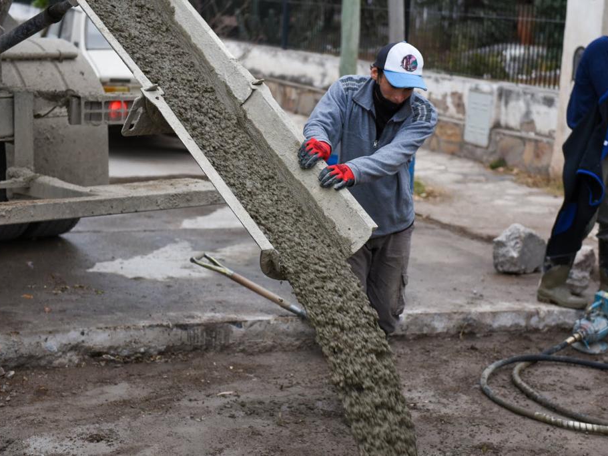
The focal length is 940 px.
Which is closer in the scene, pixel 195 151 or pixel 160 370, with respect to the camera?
pixel 195 151

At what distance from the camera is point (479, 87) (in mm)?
11211

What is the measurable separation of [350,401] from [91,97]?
8.59 feet

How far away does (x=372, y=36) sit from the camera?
44.6ft

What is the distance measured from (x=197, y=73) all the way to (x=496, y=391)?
7.67ft

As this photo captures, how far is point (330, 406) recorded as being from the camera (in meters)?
4.66

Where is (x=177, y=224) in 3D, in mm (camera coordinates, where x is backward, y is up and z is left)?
(-7664, 27, 1029)

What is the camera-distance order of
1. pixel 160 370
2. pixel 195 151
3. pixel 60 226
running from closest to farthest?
pixel 195 151
pixel 160 370
pixel 60 226

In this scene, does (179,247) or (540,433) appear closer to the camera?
(540,433)

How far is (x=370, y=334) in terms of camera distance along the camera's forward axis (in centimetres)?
406

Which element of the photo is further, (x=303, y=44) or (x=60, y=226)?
(x=303, y=44)

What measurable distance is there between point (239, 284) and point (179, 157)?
5.36 metres

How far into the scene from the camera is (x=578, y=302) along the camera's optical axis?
592cm

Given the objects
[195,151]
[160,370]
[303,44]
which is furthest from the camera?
[303,44]

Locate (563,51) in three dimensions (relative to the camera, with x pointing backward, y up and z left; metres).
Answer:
(-9.82, 1.85, -2.72)

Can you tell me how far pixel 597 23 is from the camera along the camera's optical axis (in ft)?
30.3

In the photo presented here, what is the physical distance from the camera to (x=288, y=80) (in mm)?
15198

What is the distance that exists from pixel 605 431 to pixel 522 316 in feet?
4.99

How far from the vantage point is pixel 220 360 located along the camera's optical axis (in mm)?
5187

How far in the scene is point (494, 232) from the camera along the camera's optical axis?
7926mm

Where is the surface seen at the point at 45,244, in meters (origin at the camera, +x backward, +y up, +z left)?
(-6.75, -0.11, 1.86)

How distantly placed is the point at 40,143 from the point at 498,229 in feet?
12.9

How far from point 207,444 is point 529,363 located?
79.2 inches
